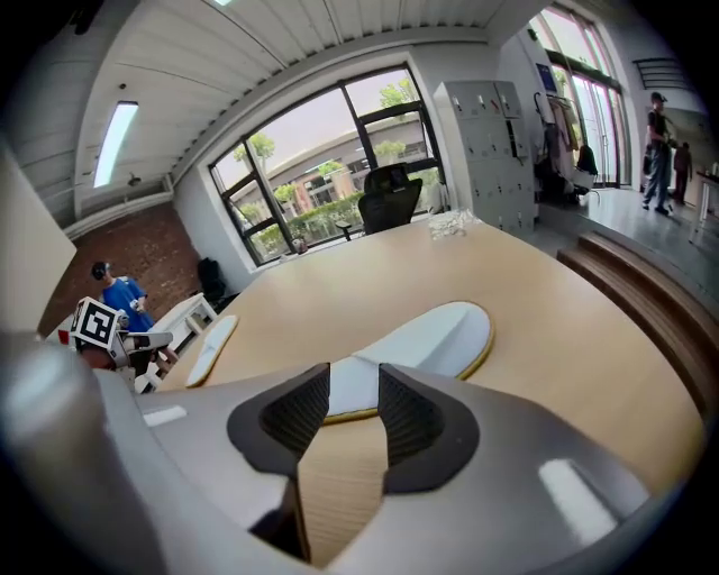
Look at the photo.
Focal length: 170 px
Question: I want to know how far pixel (x=357, y=174) is from the camera. Answer in a sentence.
Answer: The distance from the camera to pixel (x=357, y=174) is 2.2 meters.

Question: Can you see a slipper? Yes or no?
Answer: Yes.

Question: Camera-wise, pixel (x=269, y=361) or pixel (x=353, y=127), which is closer? Answer in a sentence.
Answer: Between pixel (x=353, y=127) and pixel (x=269, y=361), the nearer to the camera turns out to be pixel (x=269, y=361).

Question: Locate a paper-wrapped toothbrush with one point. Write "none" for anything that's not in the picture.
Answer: none

